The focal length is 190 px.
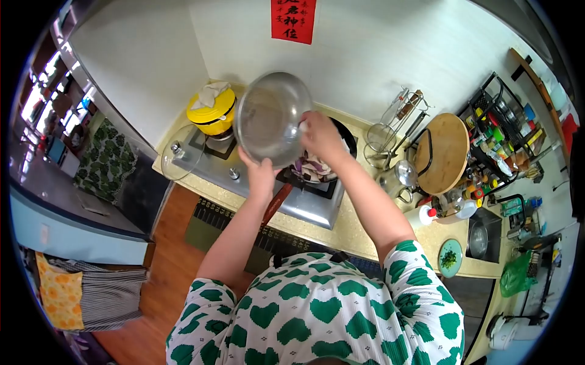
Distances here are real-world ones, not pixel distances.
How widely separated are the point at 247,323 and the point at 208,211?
1.466 m

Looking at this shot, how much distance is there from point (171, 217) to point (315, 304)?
5.605 feet

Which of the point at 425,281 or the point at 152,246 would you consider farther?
the point at 152,246

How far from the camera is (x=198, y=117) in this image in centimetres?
61.2

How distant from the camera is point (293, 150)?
1.844 feet

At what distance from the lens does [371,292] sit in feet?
0.789

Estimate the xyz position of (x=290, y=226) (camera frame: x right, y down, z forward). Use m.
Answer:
(-0.027, 0.196, 0.683)

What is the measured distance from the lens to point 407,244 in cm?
30.2

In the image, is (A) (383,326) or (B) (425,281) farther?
(B) (425,281)

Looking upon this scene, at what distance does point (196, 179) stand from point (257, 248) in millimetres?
939

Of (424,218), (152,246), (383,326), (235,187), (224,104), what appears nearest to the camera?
(383,326)

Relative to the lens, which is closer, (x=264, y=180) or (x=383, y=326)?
(x=383, y=326)

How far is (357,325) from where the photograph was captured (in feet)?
0.580

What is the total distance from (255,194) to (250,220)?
0.056 metres

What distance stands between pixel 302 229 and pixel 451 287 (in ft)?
6.230

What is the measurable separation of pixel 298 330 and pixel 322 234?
50.6 centimetres

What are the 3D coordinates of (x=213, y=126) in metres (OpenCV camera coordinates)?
(-0.323, -0.181, 0.653)

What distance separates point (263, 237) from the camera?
144.9cm

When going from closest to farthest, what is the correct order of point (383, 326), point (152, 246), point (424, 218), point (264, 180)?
point (383, 326) → point (264, 180) → point (424, 218) → point (152, 246)

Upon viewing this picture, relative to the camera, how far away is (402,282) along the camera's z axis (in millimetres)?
237

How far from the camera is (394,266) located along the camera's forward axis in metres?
0.280

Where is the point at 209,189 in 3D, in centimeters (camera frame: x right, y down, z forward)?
(-37.0, 6.3, 72.4)

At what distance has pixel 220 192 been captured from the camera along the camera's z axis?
2.347ft
